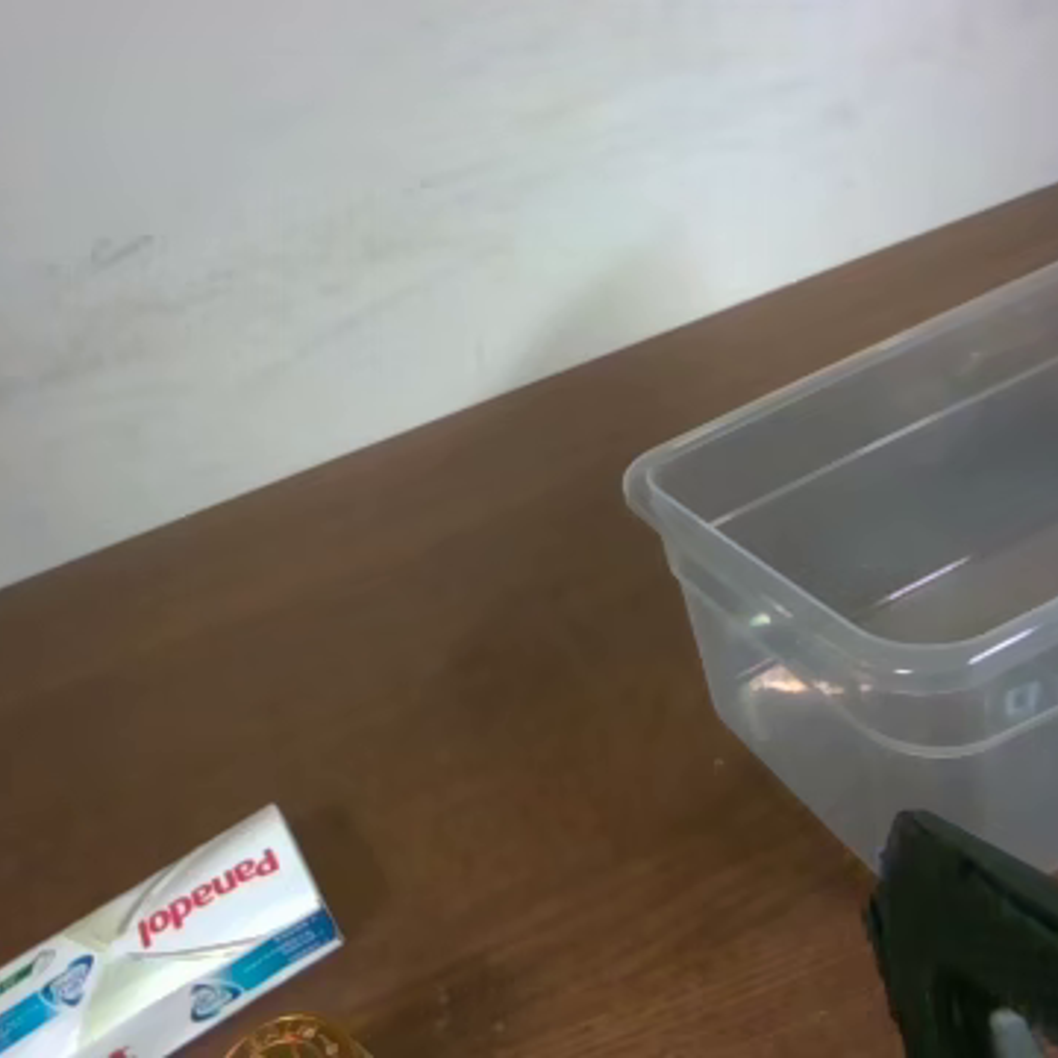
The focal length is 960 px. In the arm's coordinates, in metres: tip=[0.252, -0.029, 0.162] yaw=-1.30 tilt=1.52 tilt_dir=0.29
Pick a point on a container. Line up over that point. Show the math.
Container: pixel (991, 662)
Where the gripper would land: below the picture
Gap right in the picture: about 0.099 m
Gap up in the picture: about 0.090 m
Picture right, in the arm's axes = (cos(yaw), sin(yaw)) = (cos(-1.30), sin(-1.30)) = (0.267, -0.964)
Picture up, in the arm's axes = (-sin(yaw), cos(yaw)) = (0.964, 0.267)
Move = gap right * picture right + gap up * picture up = 0.099 * (0.267, -0.964) + 0.090 * (0.964, 0.267) = (0.113, -0.071) m
Target = tip + move = (0.252, -0.029) + (0.113, -0.071) = (0.365, -0.100) m
Distance to move = sqrt(0.113^2 + (-0.071)^2) = 0.133 m
Lined up before moving (within 0.02 m)? 0.133 >= 0.02, so no
